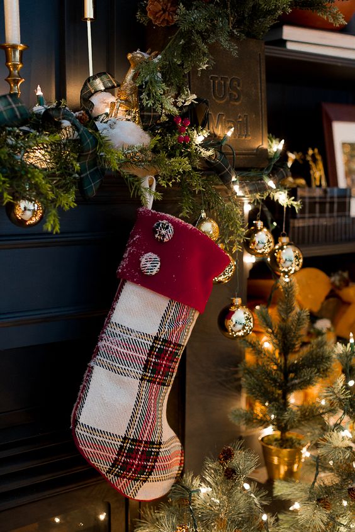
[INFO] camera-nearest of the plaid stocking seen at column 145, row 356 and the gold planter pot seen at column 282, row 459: plaid stocking
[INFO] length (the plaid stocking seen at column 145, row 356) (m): 0.5
